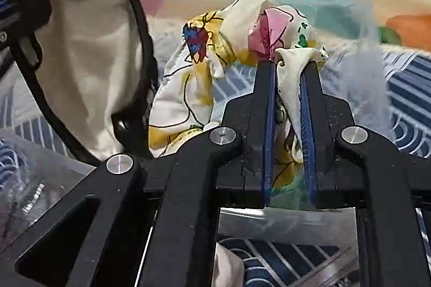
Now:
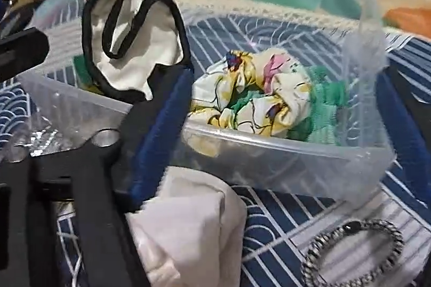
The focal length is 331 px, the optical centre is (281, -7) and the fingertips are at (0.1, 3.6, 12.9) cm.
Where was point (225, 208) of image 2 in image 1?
[219, 270]
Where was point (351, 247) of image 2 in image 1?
out of view
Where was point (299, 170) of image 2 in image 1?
[299, 220]
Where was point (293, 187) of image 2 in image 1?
[293, 237]
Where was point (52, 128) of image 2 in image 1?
[39, 181]
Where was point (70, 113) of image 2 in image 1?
[51, 170]
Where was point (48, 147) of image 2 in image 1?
[36, 201]
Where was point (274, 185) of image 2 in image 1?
[272, 235]
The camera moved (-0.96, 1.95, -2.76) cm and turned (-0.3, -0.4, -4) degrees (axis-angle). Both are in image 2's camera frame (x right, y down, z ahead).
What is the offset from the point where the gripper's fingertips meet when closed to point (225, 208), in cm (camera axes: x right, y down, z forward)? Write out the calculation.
In image 1: (219, 270)
Lens distortion: too large to triangulate
Depth ≈ 14.8 cm
Right of the camera ≈ -3.0 cm
Down from the camera ≈ 11.5 cm
From the fingertips = (right, down, depth) - fingertips = (-3.0, 11.5, 14.8) - (0.1, 3.6, 12.9) = (-3.1, 7.9, 1.9) cm
Between the fingers? no
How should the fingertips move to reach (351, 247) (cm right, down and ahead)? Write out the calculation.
In image 1: out of view, so can't triangulate
Depth ≈ 15.2 cm
Right of the camera ≈ 4.2 cm
Down from the camera ≈ 15.3 cm
From the fingertips = (right, down, depth) - fingertips = (4.2, 15.3, 15.2) - (0.1, 3.6, 12.9) = (4.1, 11.7, 2.3) cm
Between the fingers? no
